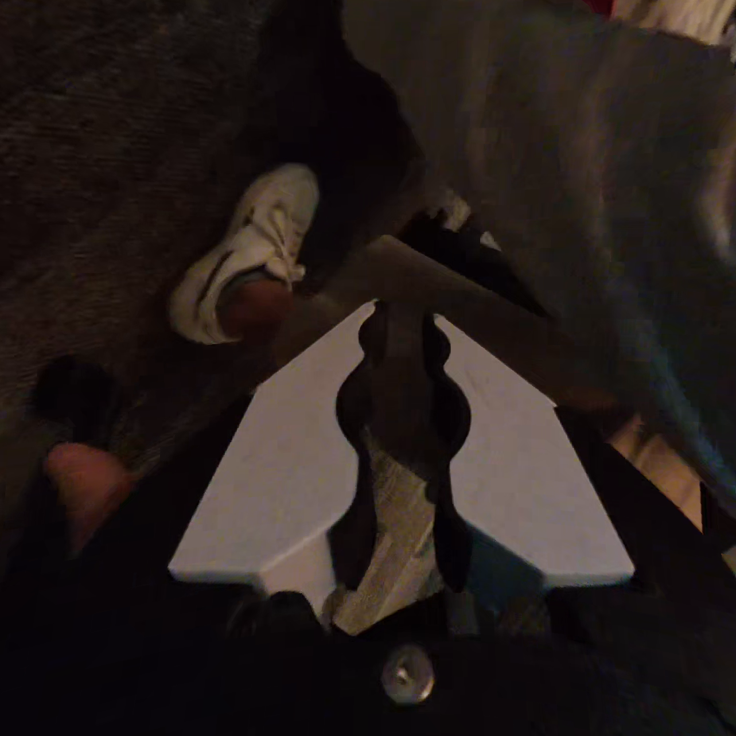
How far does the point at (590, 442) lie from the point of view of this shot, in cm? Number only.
8.2
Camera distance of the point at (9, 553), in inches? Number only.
23.0
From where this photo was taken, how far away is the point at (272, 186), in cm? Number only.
62.6
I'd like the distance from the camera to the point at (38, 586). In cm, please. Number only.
51.0
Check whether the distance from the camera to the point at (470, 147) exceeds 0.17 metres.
Yes.
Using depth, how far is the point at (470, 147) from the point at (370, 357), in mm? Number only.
211
